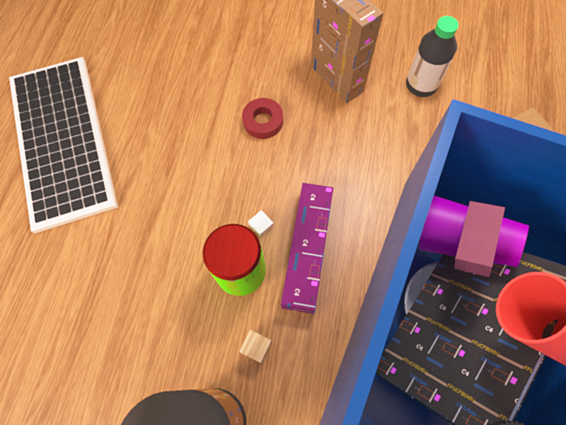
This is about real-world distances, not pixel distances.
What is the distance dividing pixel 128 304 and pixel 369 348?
0.385 metres

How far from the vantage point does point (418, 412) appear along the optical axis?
57.7 cm

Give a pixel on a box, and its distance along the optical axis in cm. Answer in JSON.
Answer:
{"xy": [344, 43], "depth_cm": 65.0}

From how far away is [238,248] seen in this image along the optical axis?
1.807 feet

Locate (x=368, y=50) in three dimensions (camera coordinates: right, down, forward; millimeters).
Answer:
(127, -240, 655)

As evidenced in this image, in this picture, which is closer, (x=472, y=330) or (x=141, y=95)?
(x=472, y=330)

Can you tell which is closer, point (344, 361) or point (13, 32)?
point (344, 361)

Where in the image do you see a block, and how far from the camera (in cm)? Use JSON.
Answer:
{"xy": [479, 239], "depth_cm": 47.9}

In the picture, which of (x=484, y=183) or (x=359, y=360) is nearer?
(x=359, y=360)

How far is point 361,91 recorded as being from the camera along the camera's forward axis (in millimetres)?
754

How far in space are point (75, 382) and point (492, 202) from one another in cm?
63.1

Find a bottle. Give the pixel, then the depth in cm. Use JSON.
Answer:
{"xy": [433, 58], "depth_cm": 67.0}

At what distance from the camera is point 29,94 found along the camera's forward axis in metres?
0.753

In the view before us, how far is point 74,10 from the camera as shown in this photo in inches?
33.12

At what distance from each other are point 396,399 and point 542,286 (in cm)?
24.7

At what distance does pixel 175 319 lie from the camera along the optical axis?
0.629 m

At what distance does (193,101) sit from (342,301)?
419 mm

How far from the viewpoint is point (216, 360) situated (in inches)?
23.95

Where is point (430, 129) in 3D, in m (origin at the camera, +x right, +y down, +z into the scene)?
(0.245, -0.137, 0.733)

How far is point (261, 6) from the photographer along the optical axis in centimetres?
83.7
